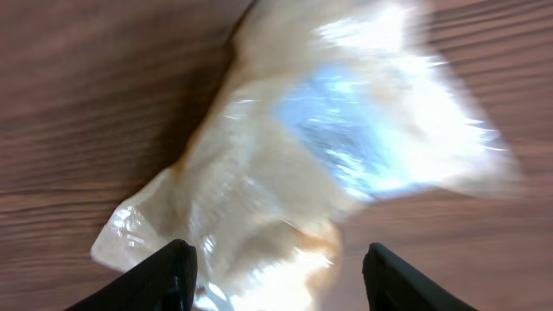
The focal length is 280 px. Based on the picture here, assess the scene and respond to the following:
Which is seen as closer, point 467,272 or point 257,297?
point 257,297

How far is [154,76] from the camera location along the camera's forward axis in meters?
0.161

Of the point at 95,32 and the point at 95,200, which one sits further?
the point at 95,200

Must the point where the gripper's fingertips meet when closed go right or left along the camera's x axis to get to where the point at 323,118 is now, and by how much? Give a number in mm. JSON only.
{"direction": "right", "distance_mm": 29}

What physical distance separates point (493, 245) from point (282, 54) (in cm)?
24.3

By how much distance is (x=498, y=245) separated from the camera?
9.51 inches

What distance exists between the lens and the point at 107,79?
159mm

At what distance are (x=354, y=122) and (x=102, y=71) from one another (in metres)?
0.151

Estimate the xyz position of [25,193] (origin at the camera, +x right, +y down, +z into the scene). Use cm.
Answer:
(-16.3, 2.4, 17.9)

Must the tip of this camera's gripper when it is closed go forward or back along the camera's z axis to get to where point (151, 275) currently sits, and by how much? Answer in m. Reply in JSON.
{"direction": "back", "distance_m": 0.026}

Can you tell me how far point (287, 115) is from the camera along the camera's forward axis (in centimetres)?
16.7

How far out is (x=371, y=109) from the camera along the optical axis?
0.577 ft

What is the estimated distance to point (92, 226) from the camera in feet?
0.634

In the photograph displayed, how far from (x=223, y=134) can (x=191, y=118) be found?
2.4 centimetres

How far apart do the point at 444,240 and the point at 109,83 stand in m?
0.271

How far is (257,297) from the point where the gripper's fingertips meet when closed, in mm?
116

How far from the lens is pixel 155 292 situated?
0.072 metres

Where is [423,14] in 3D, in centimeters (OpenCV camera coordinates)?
(8.6, -8.4, 16.4)

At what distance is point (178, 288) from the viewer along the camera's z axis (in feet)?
0.285

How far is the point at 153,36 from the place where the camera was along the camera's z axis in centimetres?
15.3

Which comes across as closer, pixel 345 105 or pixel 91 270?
pixel 345 105

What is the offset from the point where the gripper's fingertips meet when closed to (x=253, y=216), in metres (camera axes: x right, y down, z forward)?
(-0.014, 0.004, 0.082)

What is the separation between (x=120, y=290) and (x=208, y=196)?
111 millimetres

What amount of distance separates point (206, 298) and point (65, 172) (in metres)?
0.123

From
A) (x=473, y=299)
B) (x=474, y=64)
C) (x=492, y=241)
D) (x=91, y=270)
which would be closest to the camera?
(x=474, y=64)

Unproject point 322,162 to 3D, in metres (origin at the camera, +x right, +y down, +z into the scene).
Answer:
(0.029, 0.004, 0.182)

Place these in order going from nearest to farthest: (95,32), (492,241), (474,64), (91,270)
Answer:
(95,32), (474,64), (91,270), (492,241)
